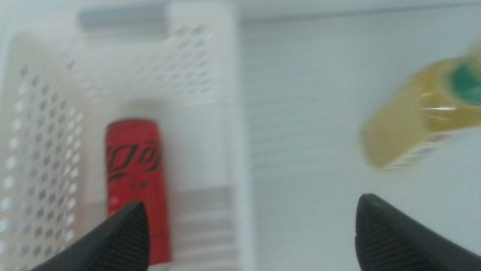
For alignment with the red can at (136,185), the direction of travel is left.
